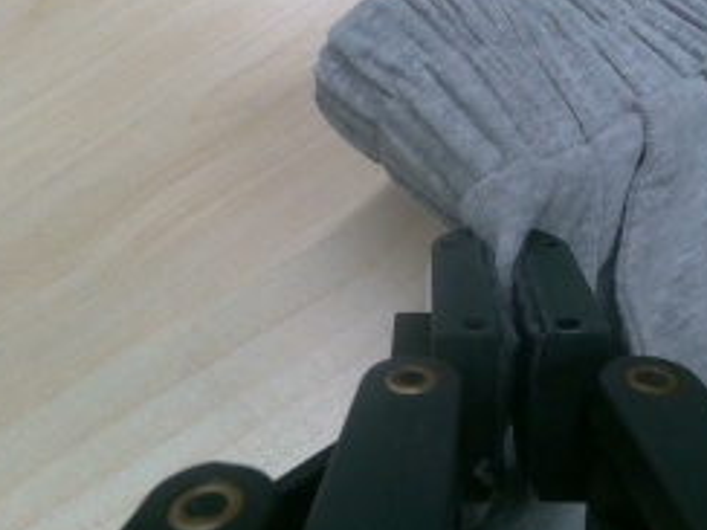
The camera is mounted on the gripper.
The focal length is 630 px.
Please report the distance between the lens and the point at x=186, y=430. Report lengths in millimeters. 145mm or so.
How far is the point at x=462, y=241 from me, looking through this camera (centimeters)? Maybe 11.0cm.
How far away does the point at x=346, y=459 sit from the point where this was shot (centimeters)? I'd say 6.2cm.
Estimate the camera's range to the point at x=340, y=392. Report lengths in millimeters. Close to 143mm.
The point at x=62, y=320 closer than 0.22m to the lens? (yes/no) Yes
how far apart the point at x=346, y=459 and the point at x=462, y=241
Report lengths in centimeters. The distance is about 5.7cm.
